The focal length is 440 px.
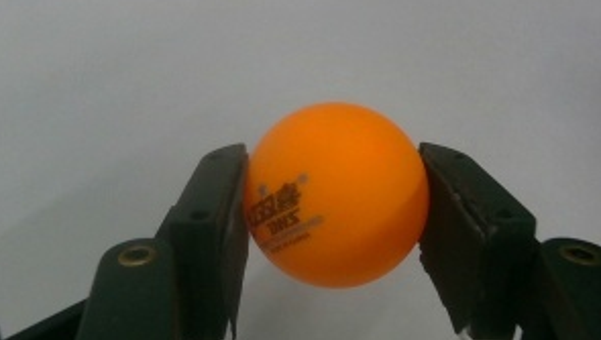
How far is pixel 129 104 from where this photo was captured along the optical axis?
0.560 feet

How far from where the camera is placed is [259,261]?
153mm

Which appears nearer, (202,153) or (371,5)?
(202,153)

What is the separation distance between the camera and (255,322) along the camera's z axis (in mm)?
142

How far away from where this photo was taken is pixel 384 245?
74 millimetres

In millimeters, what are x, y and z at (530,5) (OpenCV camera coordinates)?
(153, -110, 292)

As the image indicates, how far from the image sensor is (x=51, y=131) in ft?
0.512

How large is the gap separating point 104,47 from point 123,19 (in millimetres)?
19

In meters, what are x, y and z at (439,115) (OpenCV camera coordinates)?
(0.067, -0.027, 0.214)

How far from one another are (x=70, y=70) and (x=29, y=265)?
8.0 centimetres

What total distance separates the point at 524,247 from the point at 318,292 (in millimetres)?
95

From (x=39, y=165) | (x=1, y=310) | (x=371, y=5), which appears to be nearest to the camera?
(x=1, y=310)

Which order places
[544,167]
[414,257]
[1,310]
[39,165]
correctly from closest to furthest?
1. [1,310]
2. [39,165]
3. [414,257]
4. [544,167]

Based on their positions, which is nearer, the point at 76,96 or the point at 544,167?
the point at 76,96

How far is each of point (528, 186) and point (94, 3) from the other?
215 millimetres

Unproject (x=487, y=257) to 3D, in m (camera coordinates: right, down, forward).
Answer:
(0.028, 0.013, 0.068)

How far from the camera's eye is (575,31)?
0.948ft

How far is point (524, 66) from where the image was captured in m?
0.254

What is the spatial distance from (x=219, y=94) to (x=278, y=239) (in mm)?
120

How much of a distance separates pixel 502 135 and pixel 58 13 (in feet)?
0.699

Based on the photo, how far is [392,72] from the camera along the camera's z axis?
0.221 meters

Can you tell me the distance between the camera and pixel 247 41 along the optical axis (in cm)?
20.5

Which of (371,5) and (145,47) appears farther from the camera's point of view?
(371,5)
